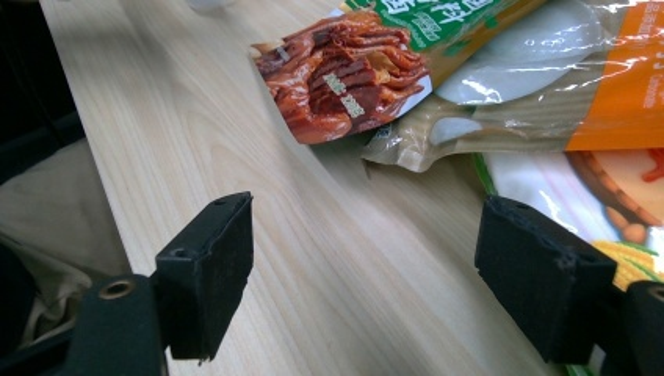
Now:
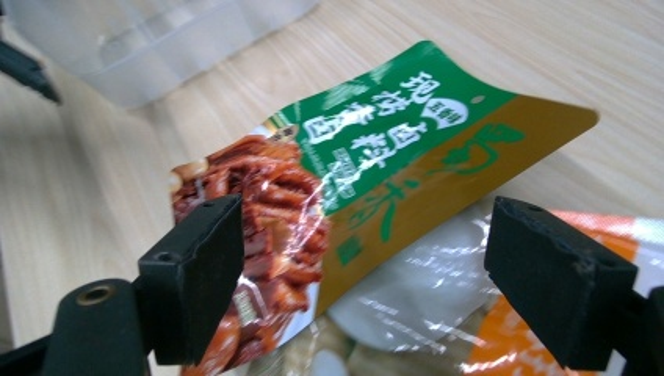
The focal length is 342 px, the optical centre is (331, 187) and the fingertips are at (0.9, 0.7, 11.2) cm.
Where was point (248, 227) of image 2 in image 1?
[342, 60]
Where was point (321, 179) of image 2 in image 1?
[407, 28]
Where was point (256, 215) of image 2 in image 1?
[348, 53]
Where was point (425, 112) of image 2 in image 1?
out of view
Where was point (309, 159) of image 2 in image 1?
[390, 21]
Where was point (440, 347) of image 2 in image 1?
[570, 76]
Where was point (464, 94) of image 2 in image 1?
out of view
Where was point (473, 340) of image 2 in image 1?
[604, 63]
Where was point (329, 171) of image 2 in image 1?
[413, 24]
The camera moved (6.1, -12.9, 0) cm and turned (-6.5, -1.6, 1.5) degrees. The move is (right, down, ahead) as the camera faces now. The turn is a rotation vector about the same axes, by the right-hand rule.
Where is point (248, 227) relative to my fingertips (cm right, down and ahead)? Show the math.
In image 1: (342, 60)
Lens distortion: small
With the camera's turn undone = (342, 60) rotated by (6.5, 1.6, -1.5) degrees = (348, 13)
Disparity in y = 13 − 227 = -214 px
Pixels from centre = 13 − 187 = -174 px
Depth = (focal length × move down − pixels from centre × move ahead) / disparity = (342 × (-12.9) − (-174) × 0) / (-214) = (-4411.8 − 0) / (-214) = -4411.8 / (-214) = 20.6 cm
Right of the camera = (x − centre x) × depth / focal length = (248 − 331) × 20.6 / 342 = -5.0 cm
Down from the camera = (y − centre y) × depth / focal length = (227 − 187) × 20.6 / 342 = 2.4 cm
From the fingertips = (right, down, depth) − fingertips = (-5.0, 2.4, 20.6) − (0.9, 0.7, 11.2) = (-5.9, 1.7, 9.4) cm
Between the fingers? no
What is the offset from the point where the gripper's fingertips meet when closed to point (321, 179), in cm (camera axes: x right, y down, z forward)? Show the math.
In image 1: (407, 28)
Lens distortion: small
With the camera's turn undone = (407, 28) rotated by (6.5, 1.6, -1.5) degrees = (417, -26)
Disparity in y = -26 − 179 = -205 px
Pixels from centre = -26 − 187 = -213 px
Depth = (focal length × move down − pixels from centre × move ahead) / disparity = (342 × (-12.9) − (-213) × 0) / (-205) = (-4411.8 − 0) / (-205) = -4411.8 / (-205) = 21.5 cm
Right of the camera = (x − centre x) × depth / focal length = (321 − 331) × 21.5 / 342 = -0.6 cm
Down from the camera = (y − centre y) × depth / focal length = (179 − 187) × 21.5 / 342 = -0.5 cm
From the fingertips = (right, down, depth) − fingertips = (-0.6, -0.5, 21.5) − (0.9, 0.7, 11.2) = (-1.5, -1.2, 10.3) cm
Between the fingers? no
